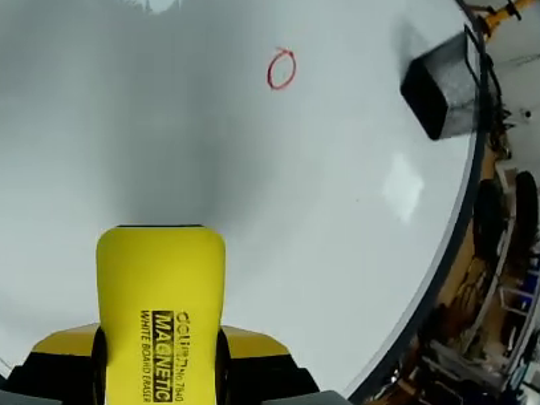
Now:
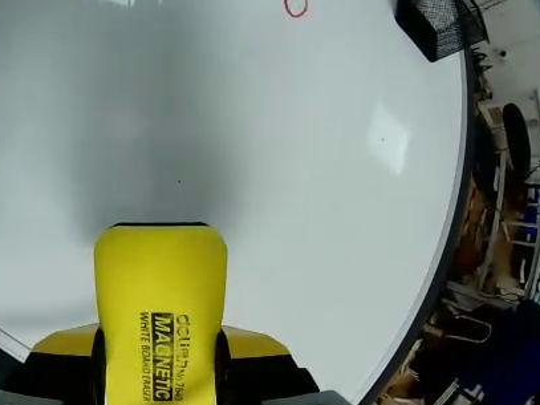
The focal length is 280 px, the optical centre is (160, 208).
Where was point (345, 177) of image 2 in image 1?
[287, 266]
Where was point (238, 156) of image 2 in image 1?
hidden
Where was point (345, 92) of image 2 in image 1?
[311, 179]
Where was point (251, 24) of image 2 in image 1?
[222, 100]
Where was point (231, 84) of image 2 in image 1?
[185, 166]
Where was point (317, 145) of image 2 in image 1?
[262, 234]
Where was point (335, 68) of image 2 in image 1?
[306, 152]
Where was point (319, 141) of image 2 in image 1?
[265, 230]
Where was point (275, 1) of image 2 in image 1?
[257, 73]
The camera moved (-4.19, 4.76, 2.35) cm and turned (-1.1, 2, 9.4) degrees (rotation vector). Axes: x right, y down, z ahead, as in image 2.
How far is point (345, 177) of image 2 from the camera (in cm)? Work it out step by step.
Same point in image 1: (287, 266)
Lens distortion: too large to triangulate
Depth by eye ≈ 17.4 cm
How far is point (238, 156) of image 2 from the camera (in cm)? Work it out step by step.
Same point in image 1: hidden, so can't triangulate
Depth by eye ≈ 17.2 cm
